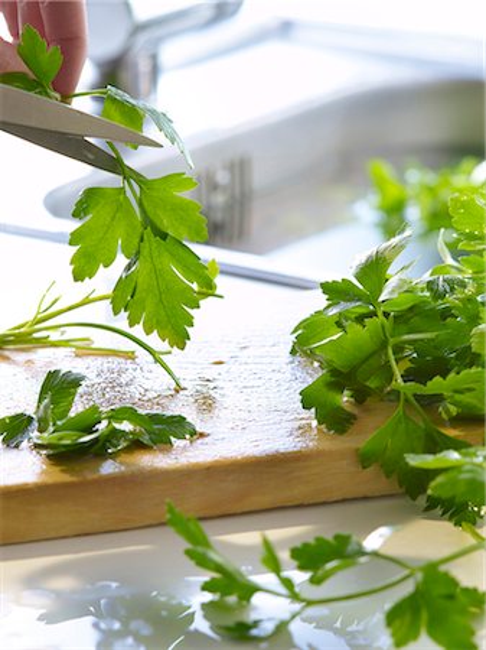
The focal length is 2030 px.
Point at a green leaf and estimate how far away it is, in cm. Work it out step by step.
Position in the image: (162, 289)
Edge pixels: (157, 334), (169, 237)
Size in the image = √((169 - 157)² + (334 - 237)²) = 98 px
True size ≈ 4.5 cm
Depth = focal length × true size / size in the image = 2030 × 4.5 / 98 = 93.2 cm
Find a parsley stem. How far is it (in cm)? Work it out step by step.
Position in the image: (121, 334)
Edge pixels: (33, 328), (180, 383)
Size in the image = √((180 - 33)² + (383 - 328)²) = 157 px
True size ≈ 7.5 cm
Depth = focal length × true size / size in the image = 2030 × 7.5 / 157 = 97.0 cm
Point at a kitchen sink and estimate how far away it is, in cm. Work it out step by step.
Position in the image: (313, 169)
Edge pixels: (54, 213), (482, 117)
Size in the image = √((482 - 54)² + (213 - 117)²) = 439 px
True size ≈ 38.5 cm
Depth = focal length × true size / size in the image = 2030 × 38.5 / 439 = 178.0 cm
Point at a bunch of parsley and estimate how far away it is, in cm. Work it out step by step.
Position in the image: (405, 351)
Edge pixels: (385, 473), (454, 195)
Size in the image = √((454 - 385)² + (473 - 195)²) = 286 px
True size ≈ 12.9 cm
Depth = focal length × true size / size in the image = 2030 × 12.9 / 286 = 91.6 cm
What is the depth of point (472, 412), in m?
0.910
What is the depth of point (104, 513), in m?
0.882
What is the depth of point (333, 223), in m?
1.764
